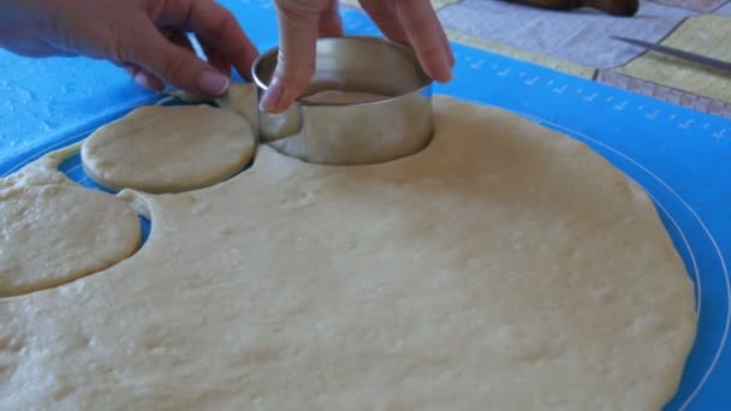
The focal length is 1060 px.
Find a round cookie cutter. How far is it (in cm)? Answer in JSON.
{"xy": [357, 118], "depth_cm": 52.0}
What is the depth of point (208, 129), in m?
0.56
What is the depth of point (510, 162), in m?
0.53
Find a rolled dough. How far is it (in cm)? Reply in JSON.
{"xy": [168, 149], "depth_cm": 54.9}
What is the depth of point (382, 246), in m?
0.48
